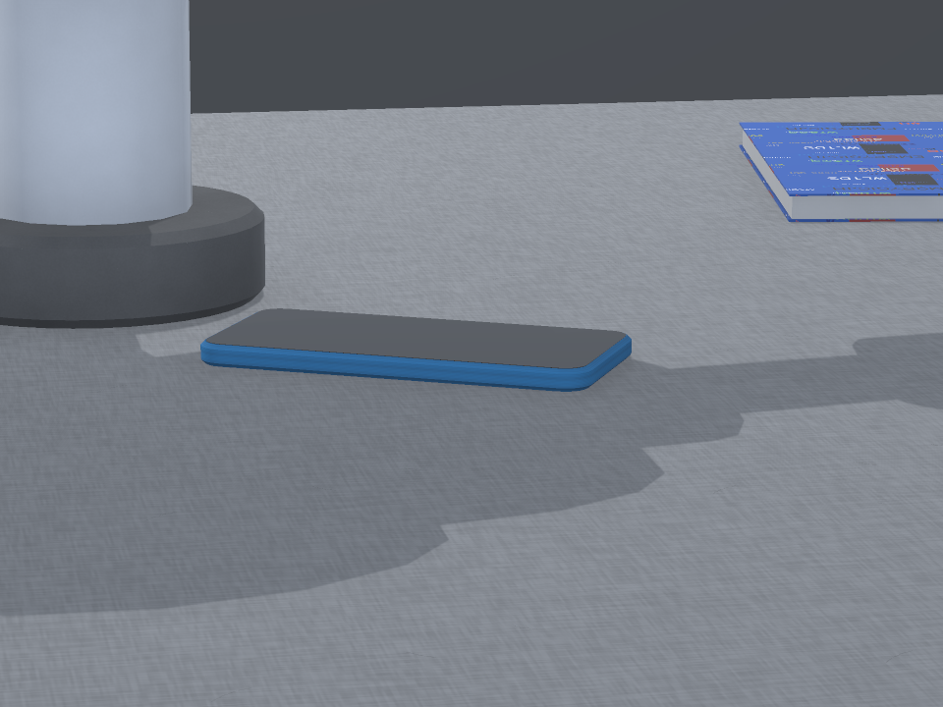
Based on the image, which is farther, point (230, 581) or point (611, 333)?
point (611, 333)

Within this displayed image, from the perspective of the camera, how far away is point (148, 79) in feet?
4.20

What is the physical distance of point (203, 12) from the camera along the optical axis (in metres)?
1.97

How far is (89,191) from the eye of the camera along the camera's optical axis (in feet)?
4.19

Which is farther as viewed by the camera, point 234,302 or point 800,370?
point 234,302

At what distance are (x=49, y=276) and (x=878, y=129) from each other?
1.839ft

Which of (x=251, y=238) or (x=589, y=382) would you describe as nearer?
(x=589, y=382)

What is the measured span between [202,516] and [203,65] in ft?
3.28

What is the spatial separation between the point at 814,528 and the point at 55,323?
381 mm

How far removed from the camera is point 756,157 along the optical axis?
1633 millimetres

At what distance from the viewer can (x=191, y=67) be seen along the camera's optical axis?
1.97 meters

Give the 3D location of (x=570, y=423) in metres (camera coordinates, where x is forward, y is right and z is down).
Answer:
(1.115, 0.033, 0.023)

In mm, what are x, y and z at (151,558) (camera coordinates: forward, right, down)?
(955, -91, 58)

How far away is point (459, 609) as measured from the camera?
2.972 feet

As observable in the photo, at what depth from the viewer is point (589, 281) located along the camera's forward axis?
4.447ft

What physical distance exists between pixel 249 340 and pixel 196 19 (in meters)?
0.79

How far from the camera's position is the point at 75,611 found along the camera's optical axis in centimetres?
90.3
